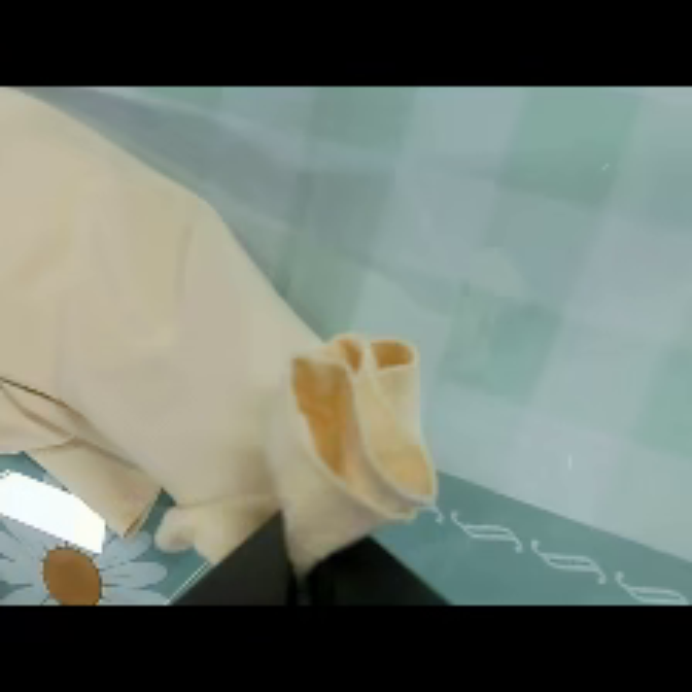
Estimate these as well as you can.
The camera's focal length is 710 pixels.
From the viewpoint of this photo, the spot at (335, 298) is 0.312 m away.
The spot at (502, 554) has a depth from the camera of 0.322 m.
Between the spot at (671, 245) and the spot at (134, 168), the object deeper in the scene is the spot at (134, 168).
